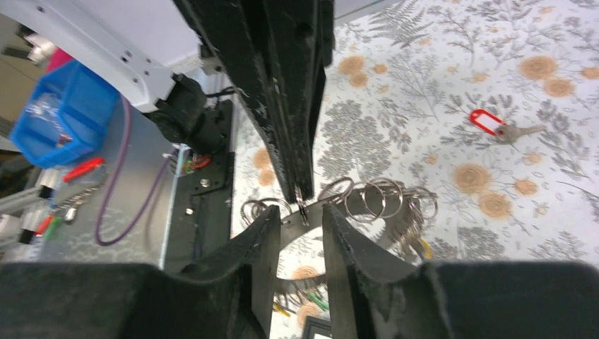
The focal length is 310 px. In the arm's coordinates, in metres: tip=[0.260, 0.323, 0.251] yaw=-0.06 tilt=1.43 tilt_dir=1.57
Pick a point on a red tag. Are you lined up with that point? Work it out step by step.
Red tag: at (487, 121)
Spot straight below the gripper: (383, 292)
Error right in the image ≈ 0.159 m
Error up in the image ≈ 0.194 m
Image right, in the arm's axes = (cos(yaw), sin(yaw)) = (cos(-0.06), sin(-0.06)) = (0.998, -0.060)
Image up, in the arm's axes = (-sin(yaw), cos(yaw)) = (0.060, 0.998)
Move = error right × image right + error up × image up = 0.159 × (0.998, -0.060) + 0.194 × (0.060, 0.998) = (0.170, 0.184) m
Goal = tip + move = (0.260, 0.323) + (0.170, 0.184) = (0.430, 0.507) m
Distance to move = √(0.170² + 0.184²) = 0.251 m
Lined up (within 0.02 m)? 0.251 ≥ 0.02, so no
